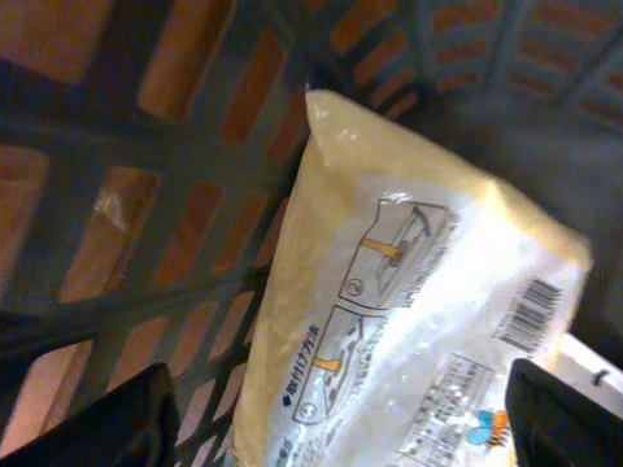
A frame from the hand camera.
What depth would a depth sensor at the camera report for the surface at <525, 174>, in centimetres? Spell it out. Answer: Eighteen centimetres
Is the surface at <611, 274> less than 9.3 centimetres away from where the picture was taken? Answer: Nope
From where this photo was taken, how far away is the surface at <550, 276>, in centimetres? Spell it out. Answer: Fifteen centimetres
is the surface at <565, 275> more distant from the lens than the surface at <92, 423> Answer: Yep
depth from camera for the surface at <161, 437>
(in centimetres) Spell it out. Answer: Nine centimetres
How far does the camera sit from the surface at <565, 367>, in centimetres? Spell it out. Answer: Seventeen centimetres
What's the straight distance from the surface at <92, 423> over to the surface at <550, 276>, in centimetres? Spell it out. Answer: Fifteen centimetres
